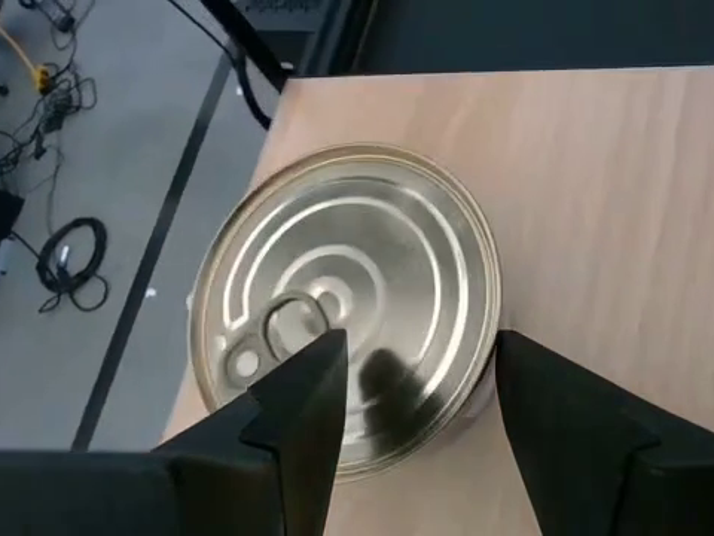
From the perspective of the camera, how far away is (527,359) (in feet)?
0.288

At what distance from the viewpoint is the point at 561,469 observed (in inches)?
2.94

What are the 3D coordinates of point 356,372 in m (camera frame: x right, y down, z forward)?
(0.000, 0.024, 0.110)

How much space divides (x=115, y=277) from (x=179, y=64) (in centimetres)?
81.7

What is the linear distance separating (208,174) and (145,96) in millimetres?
551

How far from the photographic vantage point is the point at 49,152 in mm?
1998

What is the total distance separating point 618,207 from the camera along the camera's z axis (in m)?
0.135

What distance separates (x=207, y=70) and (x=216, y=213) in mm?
586

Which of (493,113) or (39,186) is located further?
(39,186)

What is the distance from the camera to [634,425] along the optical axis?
6.2 centimetres

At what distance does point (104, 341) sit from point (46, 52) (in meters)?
1.549

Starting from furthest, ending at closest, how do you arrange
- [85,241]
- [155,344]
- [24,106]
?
1. [24,106]
2. [85,241]
3. [155,344]

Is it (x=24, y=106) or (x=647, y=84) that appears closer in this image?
(x=647, y=84)

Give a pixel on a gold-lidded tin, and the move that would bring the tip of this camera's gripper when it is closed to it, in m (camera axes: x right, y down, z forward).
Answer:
(345, 304), offset (-0.018, -0.011, 0.006)

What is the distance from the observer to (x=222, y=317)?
0.127 meters

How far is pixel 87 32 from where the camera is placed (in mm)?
2167

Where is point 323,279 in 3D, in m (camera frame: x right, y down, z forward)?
(-0.008, 0.003, 0.119)

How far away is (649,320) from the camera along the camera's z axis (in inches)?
4.87
